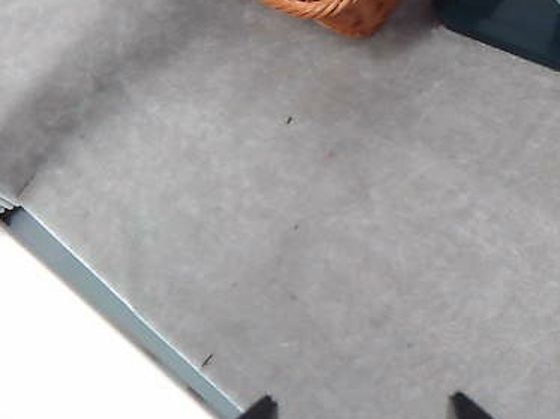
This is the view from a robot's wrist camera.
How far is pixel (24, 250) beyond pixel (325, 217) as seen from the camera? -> roughly 9.8 cm
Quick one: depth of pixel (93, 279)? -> roughly 45.2 cm
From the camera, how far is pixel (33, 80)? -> roughly 57.4 cm
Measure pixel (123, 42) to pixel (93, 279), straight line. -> roughly 19.5 cm
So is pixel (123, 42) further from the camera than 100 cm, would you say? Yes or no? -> no
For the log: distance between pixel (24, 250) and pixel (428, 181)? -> roughly 28.4 cm
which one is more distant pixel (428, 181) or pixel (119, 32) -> pixel (119, 32)
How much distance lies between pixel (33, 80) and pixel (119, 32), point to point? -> roughly 8.2 cm
